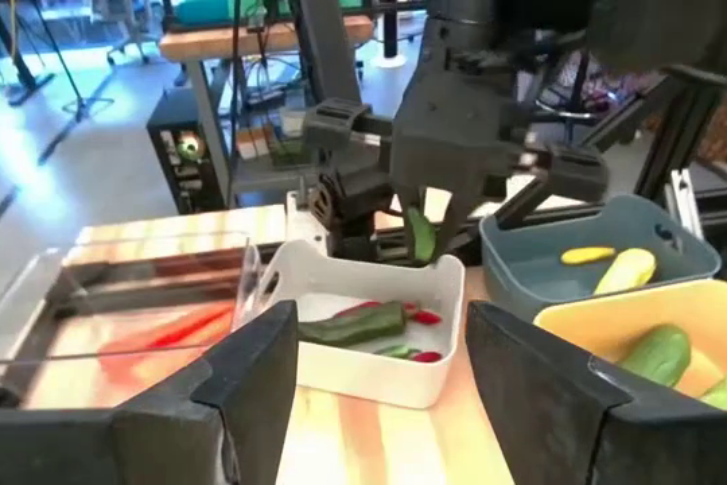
gripper move to the small green vegetable at <656, 361> (L/R, U/D, F/B) - 0.265 m right, 0.169 m down and 0.227 m forward
